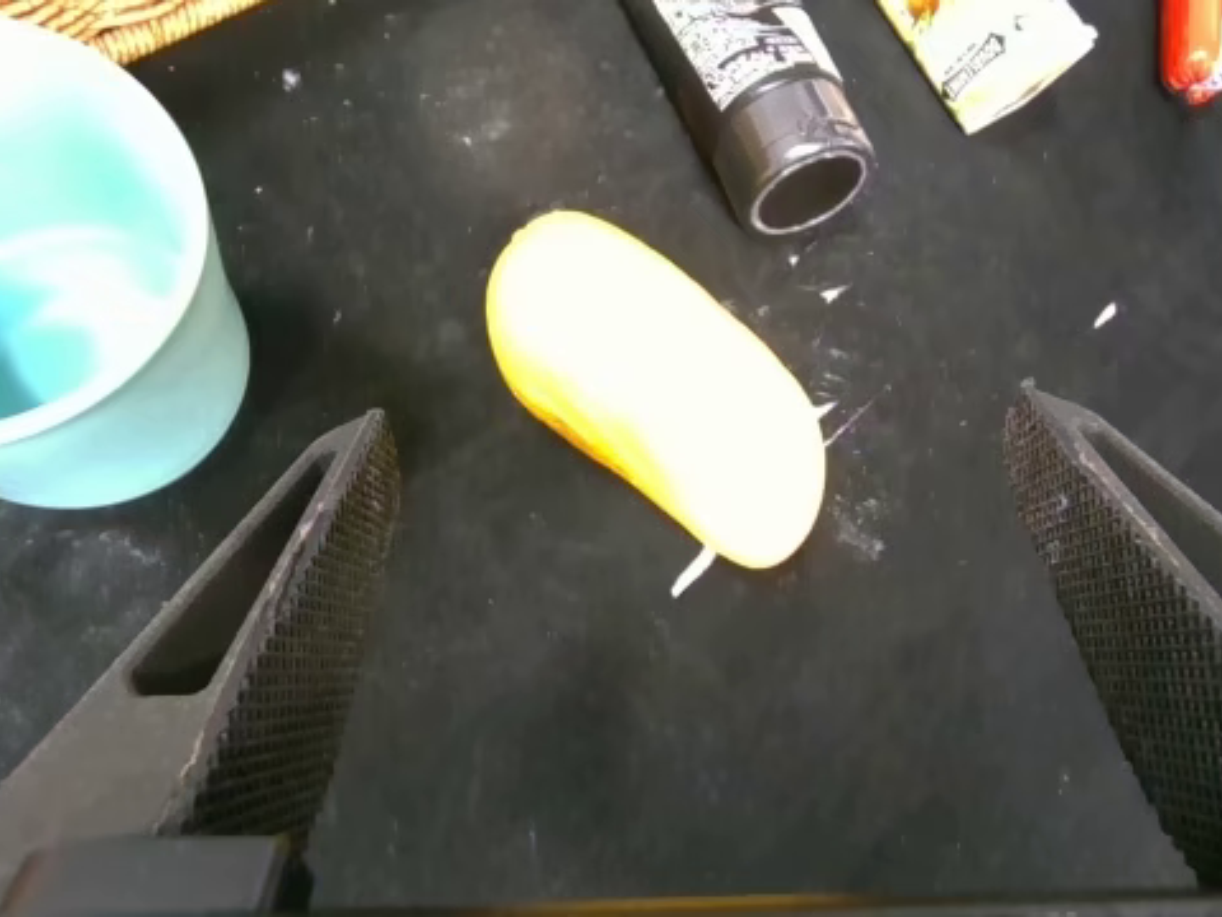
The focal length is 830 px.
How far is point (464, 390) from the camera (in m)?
0.252
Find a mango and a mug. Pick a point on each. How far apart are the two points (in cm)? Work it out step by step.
Mango: pixel (655, 383), depth ≈ 22.2 cm
Mug: pixel (11, 281), depth ≈ 20.8 cm
Difference in the image plane ≈ 16.7 cm
Depth difference = 22.2 − 20.8 = 1.4 cm
Total distance = √(difference in the image plane² + depth difference²) = √(16.7² + 1.4²) = 16.8 cm
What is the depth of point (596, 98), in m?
0.288
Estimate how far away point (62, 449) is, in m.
0.148
